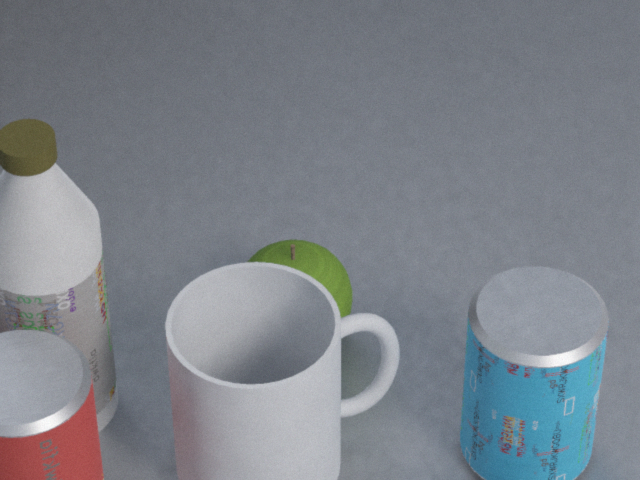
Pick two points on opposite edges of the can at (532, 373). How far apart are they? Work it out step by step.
Actual span: about 7.3 cm
Opposite edges: (464, 369), (600, 378)
Apparent span = sqrt((600 - 464)^2 + (378 - 369)^2) = 136 px
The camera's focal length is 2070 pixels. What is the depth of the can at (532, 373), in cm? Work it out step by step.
Depth = focal length * actual span / apparent span = 2070 * 7.3 / 136 = 111.1 cm
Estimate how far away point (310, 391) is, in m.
1.069
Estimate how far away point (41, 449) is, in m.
1.047
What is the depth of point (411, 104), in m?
1.385
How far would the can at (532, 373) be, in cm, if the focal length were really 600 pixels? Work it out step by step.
Depth = focal length * actual span / apparent span = 600 * 7.3 / 136 = 32.2 cm
